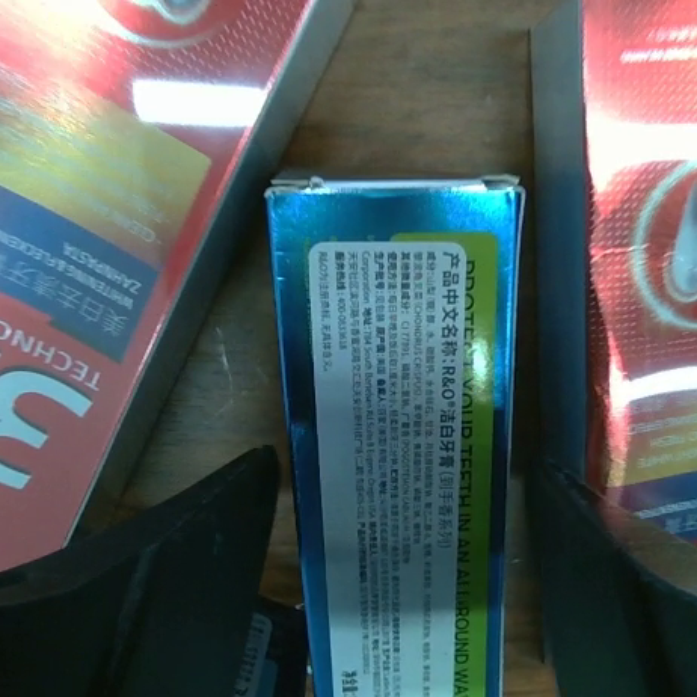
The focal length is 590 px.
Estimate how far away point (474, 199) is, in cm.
10.8
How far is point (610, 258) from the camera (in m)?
0.115
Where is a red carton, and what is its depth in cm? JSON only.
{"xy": [109, 127], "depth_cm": 10.2}
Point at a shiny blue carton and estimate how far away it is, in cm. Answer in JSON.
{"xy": [394, 270], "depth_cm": 11.2}
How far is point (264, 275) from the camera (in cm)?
15.1
